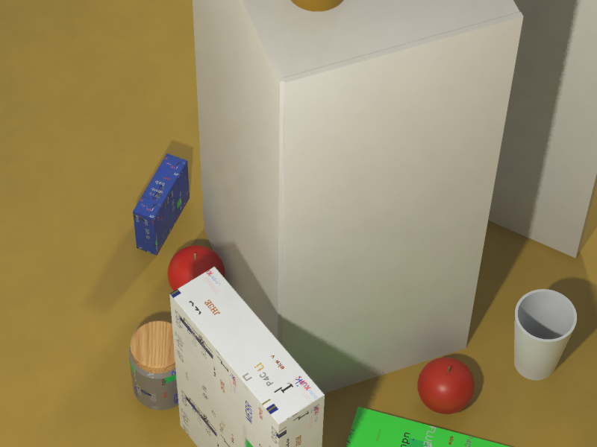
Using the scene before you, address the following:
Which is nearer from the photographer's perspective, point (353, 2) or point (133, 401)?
point (353, 2)

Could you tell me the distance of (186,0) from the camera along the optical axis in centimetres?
236.6

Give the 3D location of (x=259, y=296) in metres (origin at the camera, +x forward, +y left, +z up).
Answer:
(1.946, 0.041, -0.077)

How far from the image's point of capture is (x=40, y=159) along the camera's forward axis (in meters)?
2.22

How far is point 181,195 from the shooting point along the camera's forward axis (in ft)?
7.07

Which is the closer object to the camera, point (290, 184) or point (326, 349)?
point (290, 184)

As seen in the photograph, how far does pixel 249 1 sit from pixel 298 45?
6.6cm

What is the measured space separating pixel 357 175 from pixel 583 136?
1.178 feet

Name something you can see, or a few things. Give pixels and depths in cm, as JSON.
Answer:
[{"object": "cup", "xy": [542, 331], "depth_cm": 205.7}, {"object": "box", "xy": [161, 204], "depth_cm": 209.2}]

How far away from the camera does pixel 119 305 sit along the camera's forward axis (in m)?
2.10

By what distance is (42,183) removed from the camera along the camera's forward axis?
219.9 cm

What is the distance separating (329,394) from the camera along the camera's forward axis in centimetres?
204.2

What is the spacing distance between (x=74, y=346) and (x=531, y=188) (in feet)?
1.78

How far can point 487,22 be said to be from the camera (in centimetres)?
160.6

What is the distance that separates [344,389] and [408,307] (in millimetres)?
147

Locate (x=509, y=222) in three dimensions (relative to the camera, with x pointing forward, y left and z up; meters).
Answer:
(2.156, -0.246, 0.001)

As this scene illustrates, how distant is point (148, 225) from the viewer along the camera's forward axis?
2096 mm
